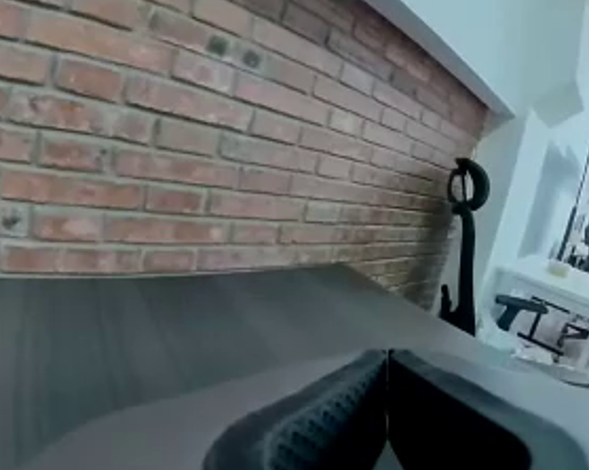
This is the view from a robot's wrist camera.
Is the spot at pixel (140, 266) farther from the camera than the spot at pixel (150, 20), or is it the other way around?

the spot at pixel (140, 266)

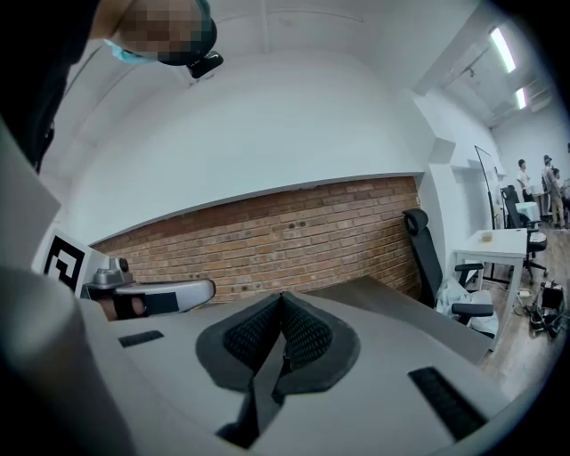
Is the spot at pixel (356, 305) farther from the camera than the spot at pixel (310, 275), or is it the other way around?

the spot at pixel (310, 275)

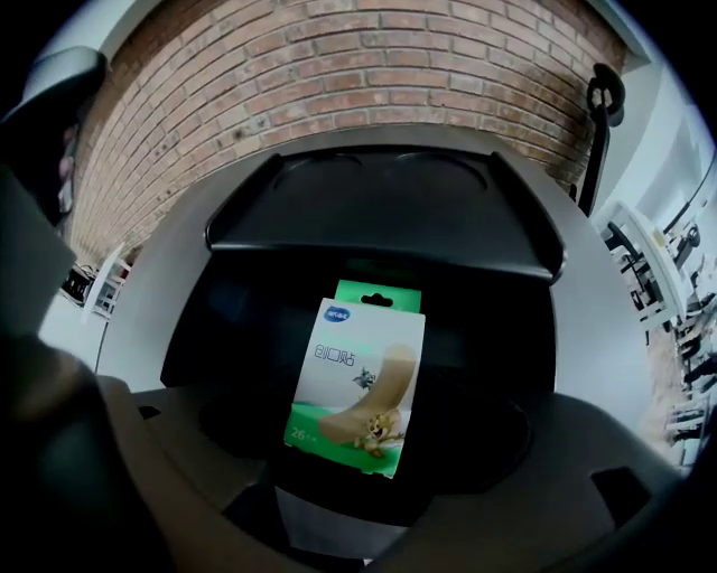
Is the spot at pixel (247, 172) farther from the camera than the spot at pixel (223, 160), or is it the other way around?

the spot at pixel (223, 160)

